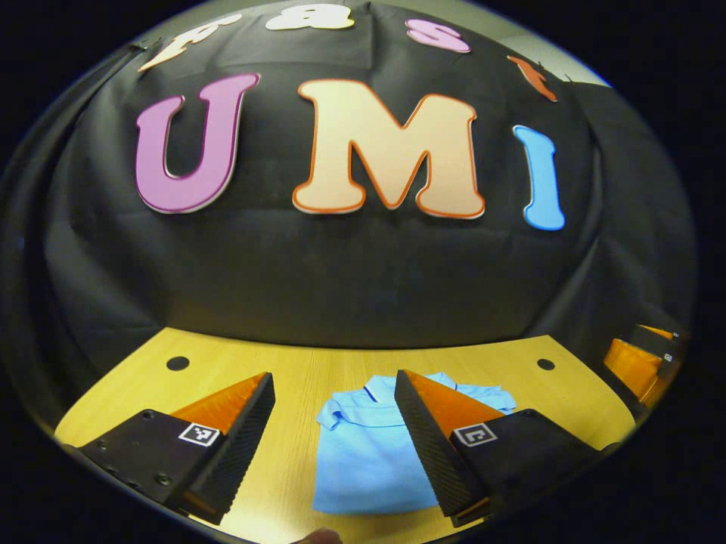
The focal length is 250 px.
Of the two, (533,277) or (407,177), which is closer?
(407,177)

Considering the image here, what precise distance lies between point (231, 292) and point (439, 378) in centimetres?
42.6

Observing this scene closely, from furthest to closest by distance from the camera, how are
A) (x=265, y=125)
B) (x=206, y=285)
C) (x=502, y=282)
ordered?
(x=502, y=282) → (x=206, y=285) → (x=265, y=125)

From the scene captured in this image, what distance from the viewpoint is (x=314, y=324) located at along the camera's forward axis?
1.490 feet

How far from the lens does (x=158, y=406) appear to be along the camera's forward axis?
217 millimetres

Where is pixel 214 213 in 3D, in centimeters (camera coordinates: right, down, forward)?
(-25.2, -11.7, 34.7)

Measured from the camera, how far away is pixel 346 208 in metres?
0.372

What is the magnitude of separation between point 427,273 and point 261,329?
1.153 feet

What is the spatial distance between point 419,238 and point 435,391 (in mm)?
327

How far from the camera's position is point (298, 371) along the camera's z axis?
39.2cm

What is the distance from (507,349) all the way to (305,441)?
49.0 cm

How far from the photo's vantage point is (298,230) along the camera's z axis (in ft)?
1.241

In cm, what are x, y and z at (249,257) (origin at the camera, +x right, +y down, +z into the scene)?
(-19.6, -3.0, 38.7)

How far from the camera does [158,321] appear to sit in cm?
42.6

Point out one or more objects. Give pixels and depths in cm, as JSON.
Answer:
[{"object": "wooden table", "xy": [300, 377], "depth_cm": 37.7}, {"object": "light blue shirt", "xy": [368, 445], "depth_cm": 23.6}]

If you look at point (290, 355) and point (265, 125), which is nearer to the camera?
point (265, 125)

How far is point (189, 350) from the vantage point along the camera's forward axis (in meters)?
0.382

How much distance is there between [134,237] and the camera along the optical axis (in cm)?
33.5
